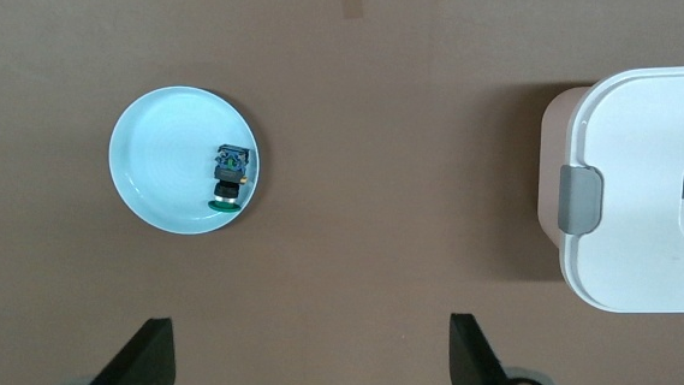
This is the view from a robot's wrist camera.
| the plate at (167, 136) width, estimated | 18 cm |
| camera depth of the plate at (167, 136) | 58 cm |
